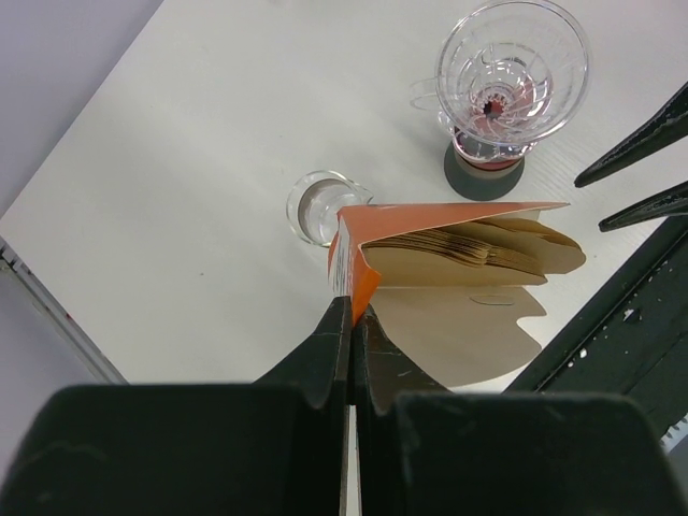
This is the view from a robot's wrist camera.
**Question:** Find the difference in distance from the camera, point [212, 248] versus point [577, 55]. No need to be exact. Say it as you would aloud.
**Answer:** Eleven inches

**Question:** distance from camera to point [234, 377]? No need to be exact. Say it as you would aloud.
**Answer:** Twenty-two inches

**Question:** Estimate the distance from the camera to point [217, 238]. No need to be exact. Say it as you would aloud.
**Answer:** Twenty-two inches

**Question:** What's the z-distance of point [196, 167] from the camera? No need to be exact. Say it as you would aloud.
**Answer:** Twenty-three inches

